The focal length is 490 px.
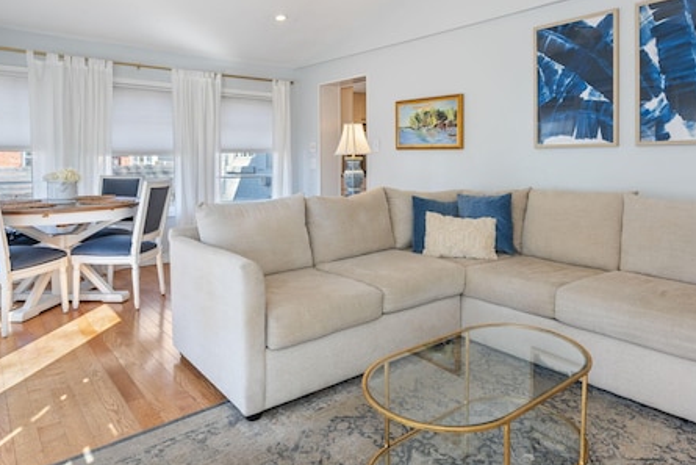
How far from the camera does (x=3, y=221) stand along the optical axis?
327 centimetres

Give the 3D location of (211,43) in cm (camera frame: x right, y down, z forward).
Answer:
(-145, -204, 534)

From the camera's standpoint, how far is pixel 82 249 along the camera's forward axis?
401 centimetres

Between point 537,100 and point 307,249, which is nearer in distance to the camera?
point 307,249

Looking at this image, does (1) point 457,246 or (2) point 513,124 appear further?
(2) point 513,124

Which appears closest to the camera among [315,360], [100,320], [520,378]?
[520,378]

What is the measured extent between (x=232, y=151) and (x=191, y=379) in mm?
3925

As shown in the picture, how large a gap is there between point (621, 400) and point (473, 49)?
304 centimetres

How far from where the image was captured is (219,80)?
5.77m

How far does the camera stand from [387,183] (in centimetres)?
517

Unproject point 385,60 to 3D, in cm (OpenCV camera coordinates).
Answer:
(40, -179, 503)

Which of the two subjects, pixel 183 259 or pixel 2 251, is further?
pixel 2 251

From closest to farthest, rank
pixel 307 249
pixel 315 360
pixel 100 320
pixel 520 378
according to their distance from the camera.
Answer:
1. pixel 520 378
2. pixel 315 360
3. pixel 307 249
4. pixel 100 320

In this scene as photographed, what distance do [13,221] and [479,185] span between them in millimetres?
3461

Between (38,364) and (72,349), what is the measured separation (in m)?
0.22

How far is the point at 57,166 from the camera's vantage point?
4810 mm

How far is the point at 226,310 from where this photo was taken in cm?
224

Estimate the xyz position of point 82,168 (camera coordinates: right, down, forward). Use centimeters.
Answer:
(-260, -63, 497)

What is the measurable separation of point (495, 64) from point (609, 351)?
260 centimetres

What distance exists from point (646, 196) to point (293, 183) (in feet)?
14.4

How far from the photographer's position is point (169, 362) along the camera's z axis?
283 centimetres

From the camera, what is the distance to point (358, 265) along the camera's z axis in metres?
2.99

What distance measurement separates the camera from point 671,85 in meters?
2.89
